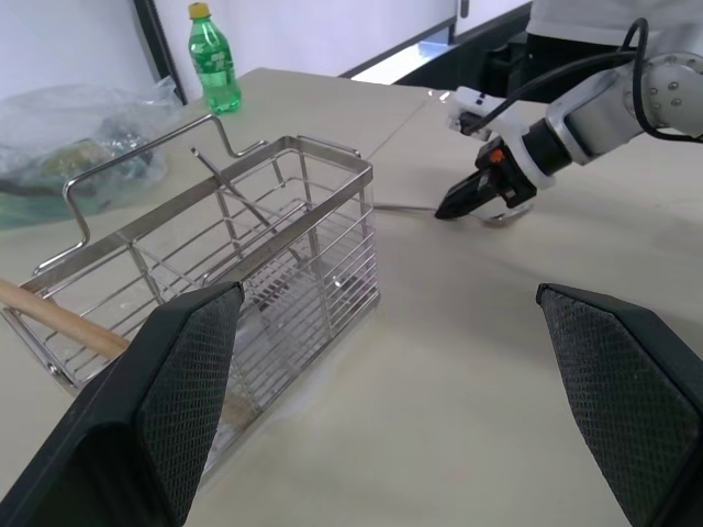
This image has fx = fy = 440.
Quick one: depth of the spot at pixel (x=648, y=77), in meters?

~0.292 meters.

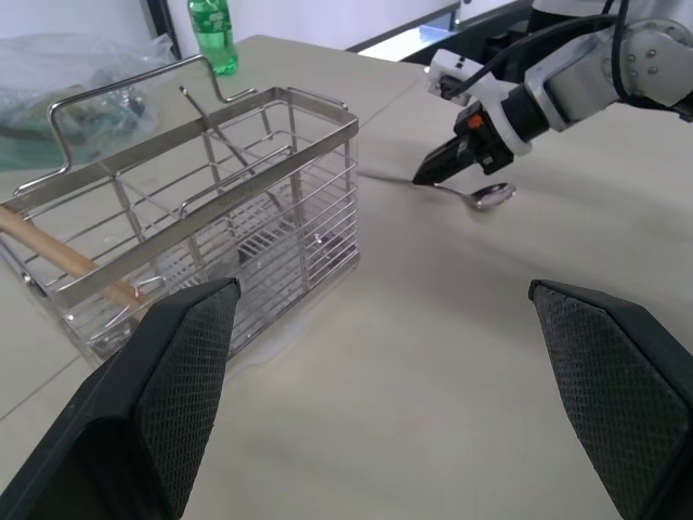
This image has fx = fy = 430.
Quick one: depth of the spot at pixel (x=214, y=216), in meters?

~0.222 meters.

